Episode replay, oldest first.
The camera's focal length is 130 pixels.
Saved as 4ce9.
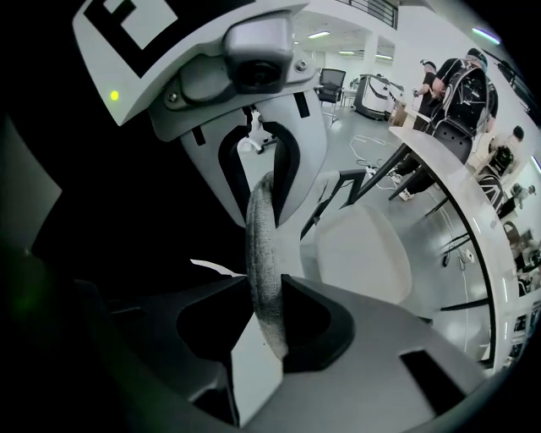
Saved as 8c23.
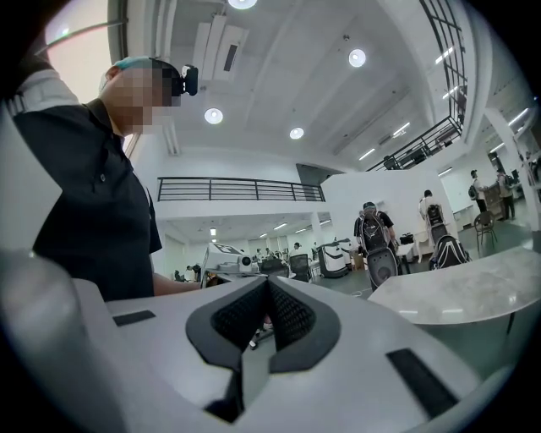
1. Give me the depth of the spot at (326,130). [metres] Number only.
5.25
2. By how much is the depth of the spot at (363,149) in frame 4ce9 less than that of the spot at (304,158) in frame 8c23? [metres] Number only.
4.44
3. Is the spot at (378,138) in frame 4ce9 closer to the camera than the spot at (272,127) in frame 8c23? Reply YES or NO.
YES
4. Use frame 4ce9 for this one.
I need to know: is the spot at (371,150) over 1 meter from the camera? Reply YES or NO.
YES
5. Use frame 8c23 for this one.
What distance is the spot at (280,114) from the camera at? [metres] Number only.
4.24
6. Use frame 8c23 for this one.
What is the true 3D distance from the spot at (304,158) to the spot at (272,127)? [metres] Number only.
2.18
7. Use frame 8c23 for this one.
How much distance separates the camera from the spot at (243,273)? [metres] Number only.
0.24
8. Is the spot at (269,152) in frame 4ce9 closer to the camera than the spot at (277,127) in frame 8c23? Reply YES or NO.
YES
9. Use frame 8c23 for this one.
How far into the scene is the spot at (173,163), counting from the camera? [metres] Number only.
3.53
